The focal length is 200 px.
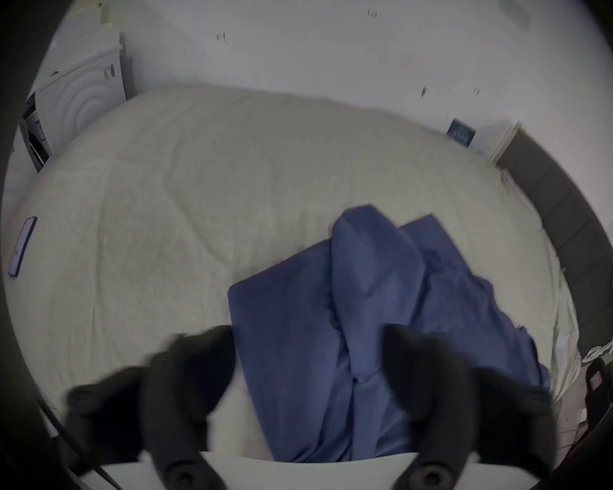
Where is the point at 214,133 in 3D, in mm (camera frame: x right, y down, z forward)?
(-215, -259, 393)

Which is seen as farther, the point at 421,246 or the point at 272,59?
the point at 272,59

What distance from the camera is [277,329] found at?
0.202 meters

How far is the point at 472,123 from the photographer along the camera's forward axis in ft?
2.272

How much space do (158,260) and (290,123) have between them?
0.453m

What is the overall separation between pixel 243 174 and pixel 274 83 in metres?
0.748

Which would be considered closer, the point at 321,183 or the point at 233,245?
the point at 233,245

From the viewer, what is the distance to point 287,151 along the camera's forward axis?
1.256 ft

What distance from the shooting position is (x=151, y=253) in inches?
8.67

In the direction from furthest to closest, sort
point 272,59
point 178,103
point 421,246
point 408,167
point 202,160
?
point 272,59 → point 178,103 → point 408,167 → point 202,160 → point 421,246

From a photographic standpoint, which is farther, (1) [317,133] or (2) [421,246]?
(1) [317,133]

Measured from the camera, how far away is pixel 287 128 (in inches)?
17.69

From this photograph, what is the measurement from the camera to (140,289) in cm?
19.3

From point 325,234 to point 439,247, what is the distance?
206 millimetres

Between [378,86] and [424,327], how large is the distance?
0.961 metres

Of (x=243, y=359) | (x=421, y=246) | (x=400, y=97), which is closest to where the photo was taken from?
(x=243, y=359)

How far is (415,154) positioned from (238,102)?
1.942 feet

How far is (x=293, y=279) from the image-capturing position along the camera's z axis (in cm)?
23.5

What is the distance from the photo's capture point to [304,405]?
6.45 inches

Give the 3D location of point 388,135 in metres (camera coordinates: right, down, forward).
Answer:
(0.259, -0.345, 0.544)

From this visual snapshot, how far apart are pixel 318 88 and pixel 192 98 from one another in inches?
21.66

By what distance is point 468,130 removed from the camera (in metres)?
0.731

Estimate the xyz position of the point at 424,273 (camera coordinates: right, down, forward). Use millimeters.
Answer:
(177, 45, 268)
